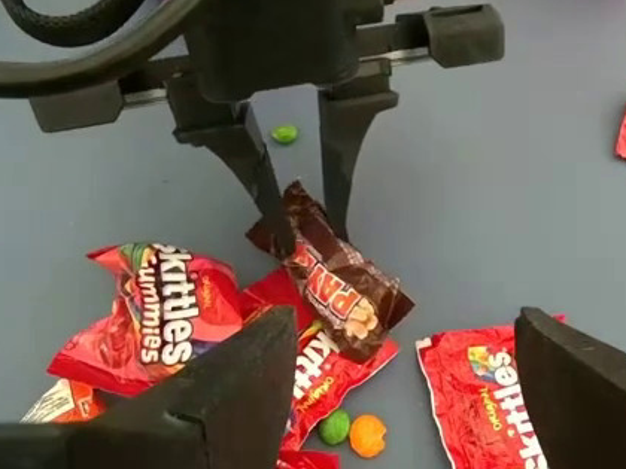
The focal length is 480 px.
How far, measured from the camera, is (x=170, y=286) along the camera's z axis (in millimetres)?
214

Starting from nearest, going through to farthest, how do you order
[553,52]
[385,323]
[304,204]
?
1. [385,323]
2. [304,204]
3. [553,52]

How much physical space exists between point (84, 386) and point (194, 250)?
0.273 ft

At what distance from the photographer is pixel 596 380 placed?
0.229 ft

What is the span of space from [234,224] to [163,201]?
4.3 centimetres

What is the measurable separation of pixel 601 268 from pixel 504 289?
5.7 cm

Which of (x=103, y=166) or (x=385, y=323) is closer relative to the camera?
(x=385, y=323)

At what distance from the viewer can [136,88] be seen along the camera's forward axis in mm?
192

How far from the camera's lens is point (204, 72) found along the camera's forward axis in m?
0.145

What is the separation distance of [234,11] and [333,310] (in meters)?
0.125

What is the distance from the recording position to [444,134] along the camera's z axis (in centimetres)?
29.8

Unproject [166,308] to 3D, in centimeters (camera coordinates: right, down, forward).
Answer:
(-6.1, 3.1, 20.8)

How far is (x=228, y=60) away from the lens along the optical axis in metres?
0.140

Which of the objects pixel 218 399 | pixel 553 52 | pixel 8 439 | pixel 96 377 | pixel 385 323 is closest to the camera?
pixel 8 439

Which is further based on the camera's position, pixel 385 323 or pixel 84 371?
pixel 385 323

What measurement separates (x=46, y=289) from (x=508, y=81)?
0.308 m

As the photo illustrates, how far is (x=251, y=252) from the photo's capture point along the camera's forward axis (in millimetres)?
255

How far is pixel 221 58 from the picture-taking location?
140 mm

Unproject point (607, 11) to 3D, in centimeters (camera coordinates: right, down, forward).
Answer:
(24.1, -18.4, 37.2)

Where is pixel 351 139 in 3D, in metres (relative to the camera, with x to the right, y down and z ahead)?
(0.017, -0.040, 0.205)

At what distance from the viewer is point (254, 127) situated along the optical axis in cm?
20.8

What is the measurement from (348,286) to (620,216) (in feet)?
0.565

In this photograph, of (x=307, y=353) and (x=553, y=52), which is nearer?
(x=307, y=353)
